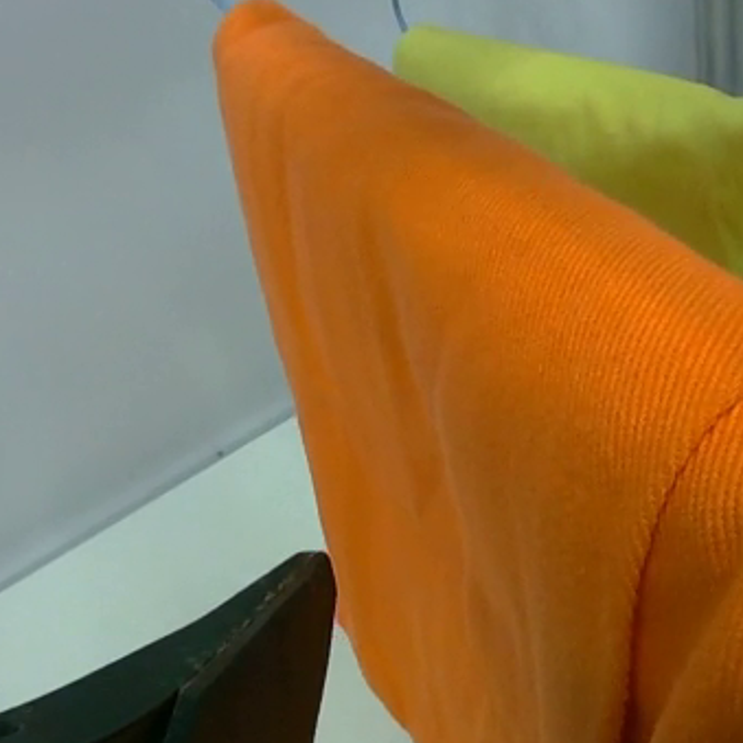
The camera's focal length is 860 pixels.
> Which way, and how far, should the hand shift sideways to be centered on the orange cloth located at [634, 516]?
right 0.6 in
